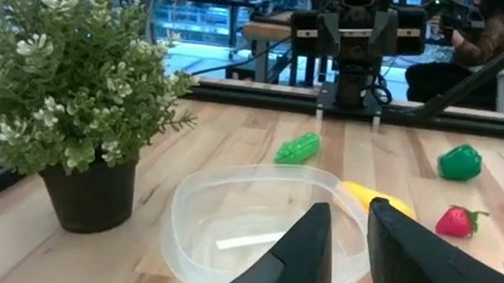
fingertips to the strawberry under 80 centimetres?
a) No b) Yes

b

